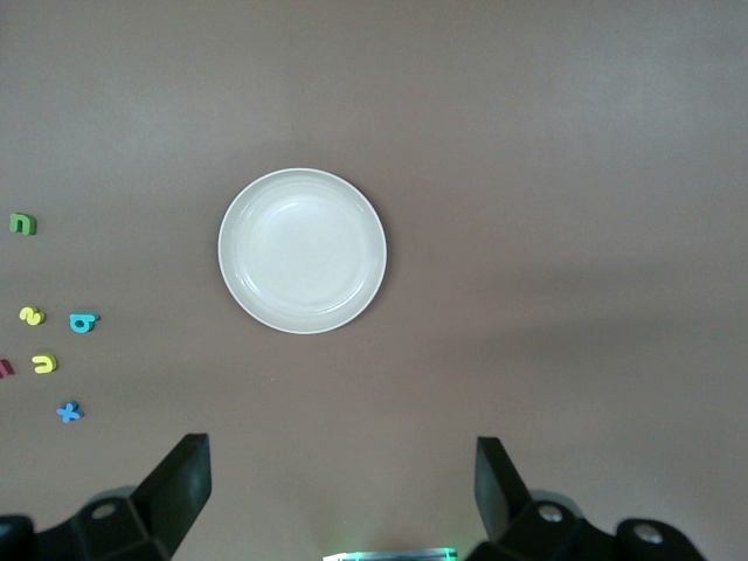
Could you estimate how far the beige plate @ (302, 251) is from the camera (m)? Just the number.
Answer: 0.554
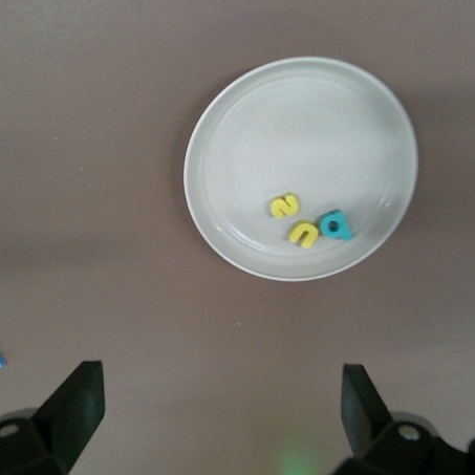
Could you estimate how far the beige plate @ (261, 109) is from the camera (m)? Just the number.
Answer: 0.335
